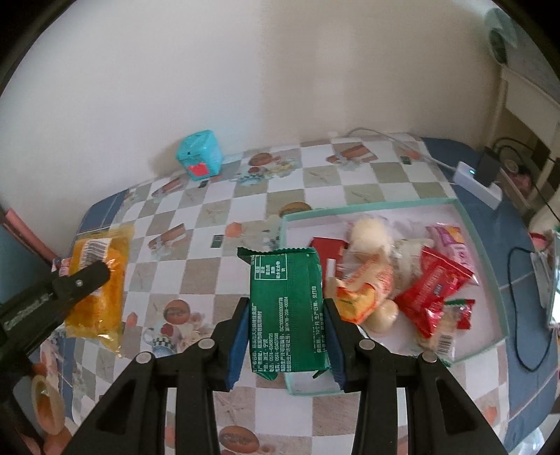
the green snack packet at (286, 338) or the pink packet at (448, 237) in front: green snack packet
